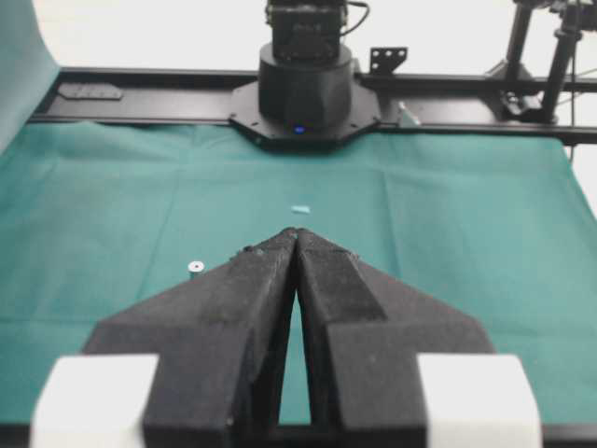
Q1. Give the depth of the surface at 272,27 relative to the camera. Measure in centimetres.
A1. 69

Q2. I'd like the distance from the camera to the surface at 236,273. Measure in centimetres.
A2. 9

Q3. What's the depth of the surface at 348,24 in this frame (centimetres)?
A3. 76

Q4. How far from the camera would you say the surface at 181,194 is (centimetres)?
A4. 63

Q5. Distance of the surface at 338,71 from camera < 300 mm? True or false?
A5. false

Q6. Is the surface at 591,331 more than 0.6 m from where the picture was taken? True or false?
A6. false

